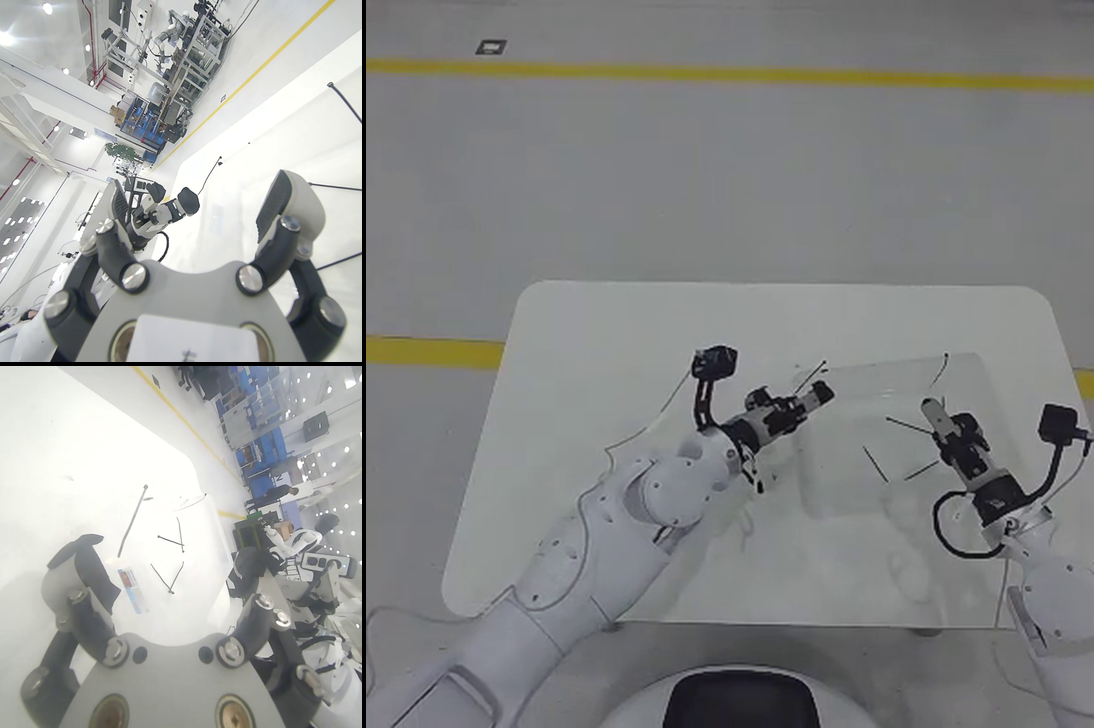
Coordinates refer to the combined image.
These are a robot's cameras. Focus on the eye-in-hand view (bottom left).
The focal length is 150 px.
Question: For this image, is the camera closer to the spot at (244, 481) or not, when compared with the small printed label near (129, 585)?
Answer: No

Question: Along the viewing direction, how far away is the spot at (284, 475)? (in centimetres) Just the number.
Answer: 592.0

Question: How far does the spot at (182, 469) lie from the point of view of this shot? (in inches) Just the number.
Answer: 20.5

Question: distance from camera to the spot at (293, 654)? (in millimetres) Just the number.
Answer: 71

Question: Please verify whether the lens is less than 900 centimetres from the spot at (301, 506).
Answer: Yes

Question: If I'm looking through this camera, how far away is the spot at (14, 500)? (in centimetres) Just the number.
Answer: 16.2

